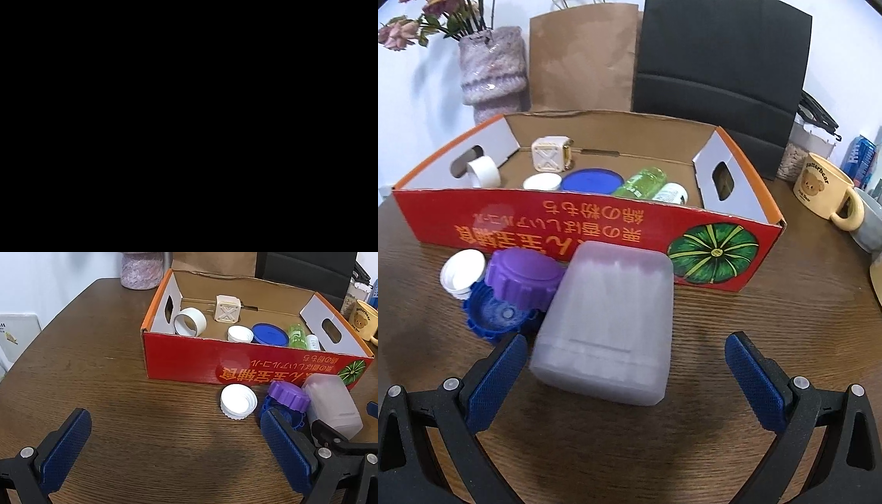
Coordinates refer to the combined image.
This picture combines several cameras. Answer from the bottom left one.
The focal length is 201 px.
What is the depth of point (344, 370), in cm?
20.0
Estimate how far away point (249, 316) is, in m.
0.374
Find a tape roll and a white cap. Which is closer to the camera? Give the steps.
Tape roll: at (190, 322), depth ≈ 29.6 cm
White cap: at (238, 401), depth ≈ 20.0 cm
Comparison: 20.0 < 29.6
Closer to the camera: white cap
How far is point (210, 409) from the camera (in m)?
0.212
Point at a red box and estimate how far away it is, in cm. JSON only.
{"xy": [242, 369], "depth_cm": 21.5}
